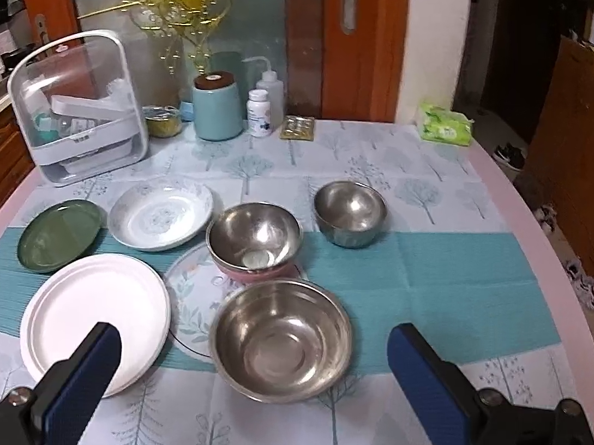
closer one? the small steel bowl located at [350, 212] / the green tissue pack small steel bowl
Looking at the pink bowl located at [255, 241], how wide is it (cm)? A rough figure will do. 12
The patterned white plate located at [161, 217] and the big steel bowl located at [283, 340]: which of them is farther from the lens? patterned white plate
Is the pink bowl located at [255, 241] nearer the camera than the green plate located at [61, 233], or is it the reverse? pink bowl
